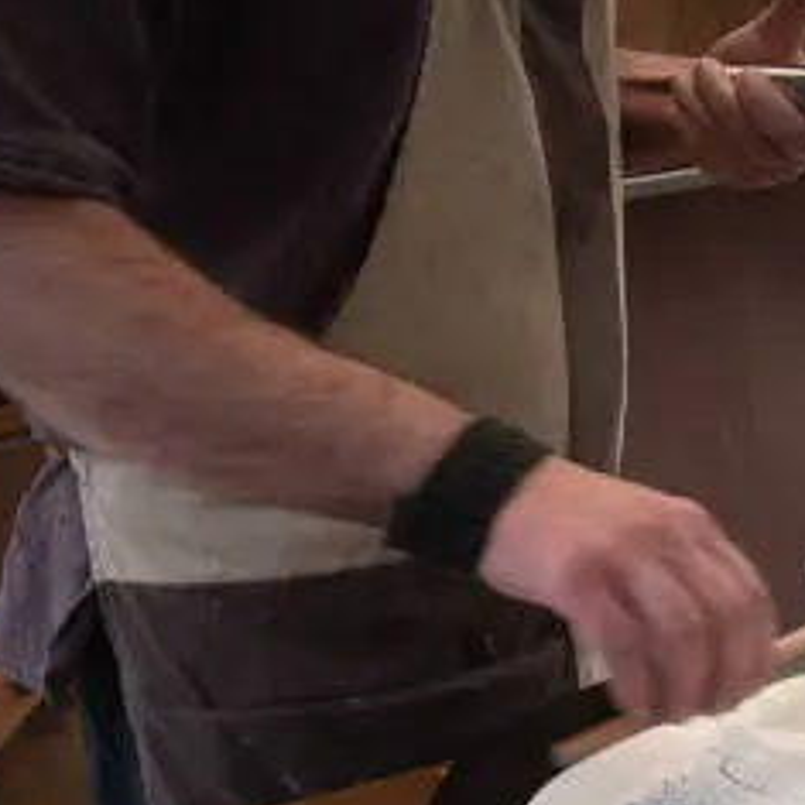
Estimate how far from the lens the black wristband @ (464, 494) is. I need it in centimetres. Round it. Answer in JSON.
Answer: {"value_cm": 173}
